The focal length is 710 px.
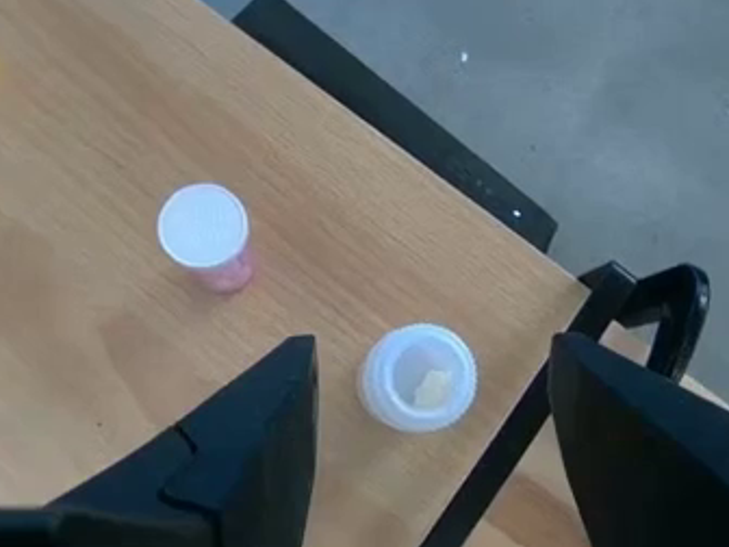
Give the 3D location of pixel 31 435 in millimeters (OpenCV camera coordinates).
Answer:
(-118, 57, 254)

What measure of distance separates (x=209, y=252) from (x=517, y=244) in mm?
129

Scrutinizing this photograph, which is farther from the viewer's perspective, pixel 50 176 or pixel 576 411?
pixel 50 176

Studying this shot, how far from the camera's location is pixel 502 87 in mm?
1360

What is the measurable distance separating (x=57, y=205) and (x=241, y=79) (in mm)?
87

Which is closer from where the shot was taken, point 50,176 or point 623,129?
point 50,176

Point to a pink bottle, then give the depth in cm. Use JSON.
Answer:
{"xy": [205, 231], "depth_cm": 21.0}

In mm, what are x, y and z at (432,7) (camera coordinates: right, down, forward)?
(138, -534, 1386)

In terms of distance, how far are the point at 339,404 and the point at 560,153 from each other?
1.178 m

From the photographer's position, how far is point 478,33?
138.1 centimetres

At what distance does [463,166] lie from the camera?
837 mm

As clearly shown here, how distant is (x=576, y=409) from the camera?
0.095 metres

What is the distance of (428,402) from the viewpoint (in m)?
0.209

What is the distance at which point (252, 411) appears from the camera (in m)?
0.079

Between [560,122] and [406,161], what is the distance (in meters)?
1.157

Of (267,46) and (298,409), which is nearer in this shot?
(298,409)

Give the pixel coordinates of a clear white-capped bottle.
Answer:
[417, 378]

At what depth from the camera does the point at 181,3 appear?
288 mm

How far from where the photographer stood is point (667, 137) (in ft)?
4.470
